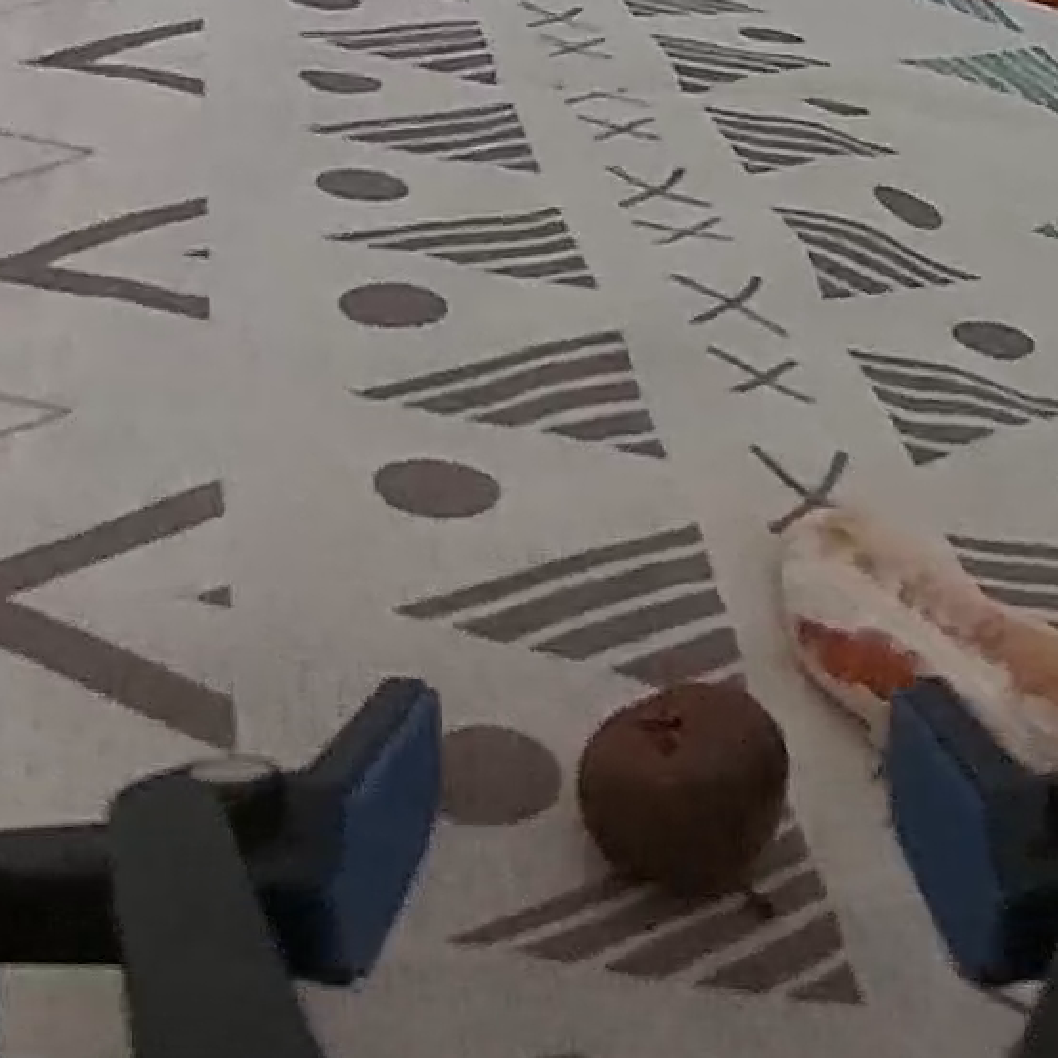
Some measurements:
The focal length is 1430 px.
> What does the small dark brown round fruit at (682, 773) measure across? A rough figure will do.
I'd put it at 24 millimetres.
